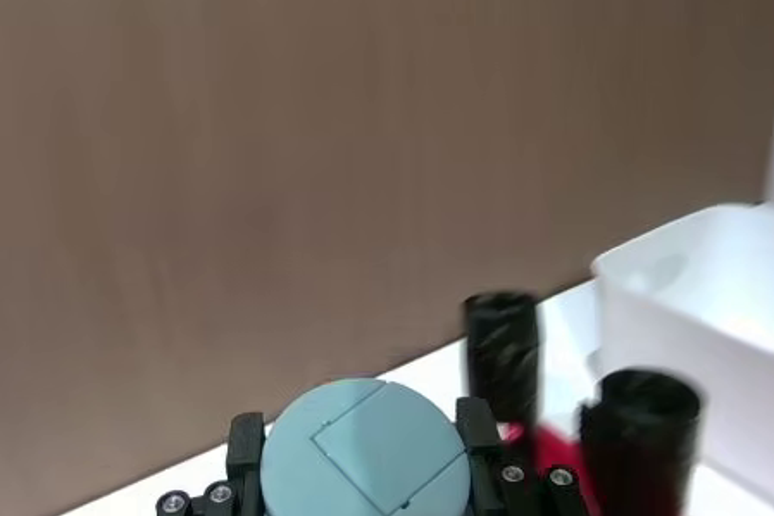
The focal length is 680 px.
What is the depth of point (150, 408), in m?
0.506
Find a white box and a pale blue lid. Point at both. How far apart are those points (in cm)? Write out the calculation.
White box: pixel (750, 301), depth ~ 60.3 cm
Pale blue lid: pixel (362, 459), depth ~ 16.3 cm
Offset across the image ~ 36.7 cm
Depth offset = 60.3 - 16.3 = 44.0 cm
Distance = sqrt(offset across the image**2 + depth offset**2) = sqrt(36.7**2 + 44.0**2) = 57.3 cm
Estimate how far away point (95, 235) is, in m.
0.447
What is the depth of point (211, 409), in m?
0.534
